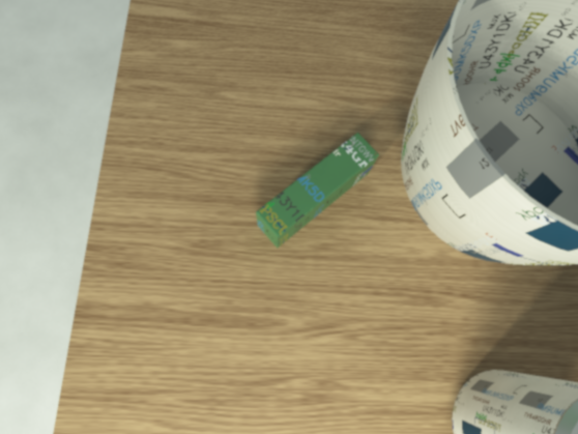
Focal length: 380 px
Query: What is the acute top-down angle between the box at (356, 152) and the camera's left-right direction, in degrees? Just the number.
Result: 40
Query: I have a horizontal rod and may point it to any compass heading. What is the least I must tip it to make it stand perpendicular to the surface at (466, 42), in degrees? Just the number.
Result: 8
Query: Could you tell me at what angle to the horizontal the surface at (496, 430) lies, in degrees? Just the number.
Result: 90
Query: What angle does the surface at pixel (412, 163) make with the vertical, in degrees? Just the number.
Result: 9
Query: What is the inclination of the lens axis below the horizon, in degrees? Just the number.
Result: 73
